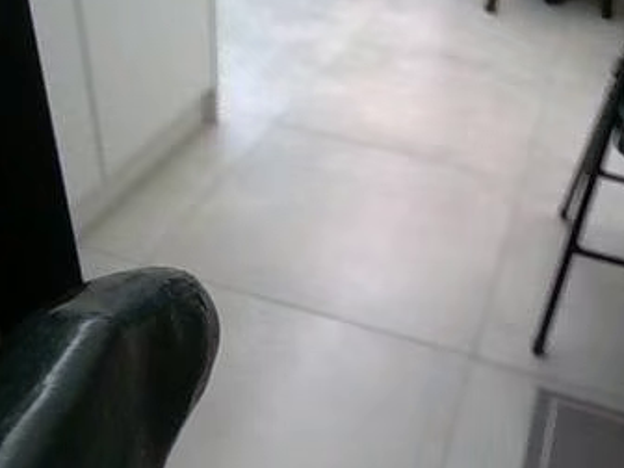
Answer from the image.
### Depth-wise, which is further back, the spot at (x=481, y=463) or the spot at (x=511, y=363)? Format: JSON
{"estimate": "spot at (x=511, y=363)"}

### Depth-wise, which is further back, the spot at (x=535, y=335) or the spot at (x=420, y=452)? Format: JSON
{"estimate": "spot at (x=535, y=335)"}

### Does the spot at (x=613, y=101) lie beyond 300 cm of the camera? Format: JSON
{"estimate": false}

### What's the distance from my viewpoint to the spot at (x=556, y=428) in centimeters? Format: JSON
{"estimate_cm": 100.9}

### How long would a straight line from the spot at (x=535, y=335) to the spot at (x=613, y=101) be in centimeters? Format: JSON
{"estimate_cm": 37.7}

